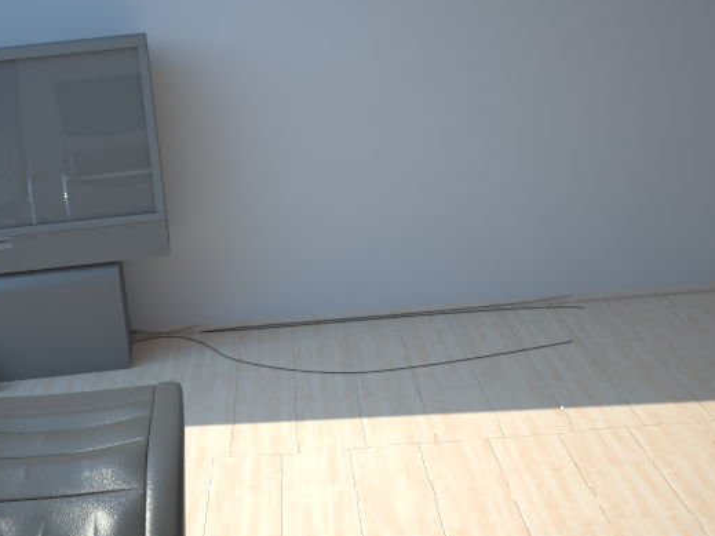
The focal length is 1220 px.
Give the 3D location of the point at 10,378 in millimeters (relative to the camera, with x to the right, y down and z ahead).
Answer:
(-1571, 495, 5402)

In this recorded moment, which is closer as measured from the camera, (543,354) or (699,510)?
(699,510)

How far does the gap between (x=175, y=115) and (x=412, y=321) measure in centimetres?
148

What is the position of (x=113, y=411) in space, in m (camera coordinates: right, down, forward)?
(-0.60, 0.35, 2.98)

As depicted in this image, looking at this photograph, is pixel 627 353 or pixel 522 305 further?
pixel 522 305

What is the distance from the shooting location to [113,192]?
5.34m

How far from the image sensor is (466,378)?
5.09m

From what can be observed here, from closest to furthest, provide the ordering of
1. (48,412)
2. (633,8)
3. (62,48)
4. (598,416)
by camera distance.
(48,412), (598,416), (62,48), (633,8)

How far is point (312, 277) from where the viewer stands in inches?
233

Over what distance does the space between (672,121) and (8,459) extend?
3.98m

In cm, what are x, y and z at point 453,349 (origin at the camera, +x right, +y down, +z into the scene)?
(42, 36, 546)

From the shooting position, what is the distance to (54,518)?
2557mm

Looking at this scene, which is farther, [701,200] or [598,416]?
[701,200]

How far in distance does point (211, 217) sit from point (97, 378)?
0.97 m

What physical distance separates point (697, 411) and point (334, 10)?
94.1 inches

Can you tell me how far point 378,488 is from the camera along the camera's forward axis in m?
4.09

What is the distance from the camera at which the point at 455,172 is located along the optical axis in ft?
19.2

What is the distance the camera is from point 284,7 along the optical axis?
560 cm

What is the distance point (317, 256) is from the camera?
232 inches

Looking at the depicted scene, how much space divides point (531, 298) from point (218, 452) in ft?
6.96

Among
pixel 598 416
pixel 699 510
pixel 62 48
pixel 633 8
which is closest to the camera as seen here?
pixel 699 510

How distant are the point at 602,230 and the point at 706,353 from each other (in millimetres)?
964

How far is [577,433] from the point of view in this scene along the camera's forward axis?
4.45m
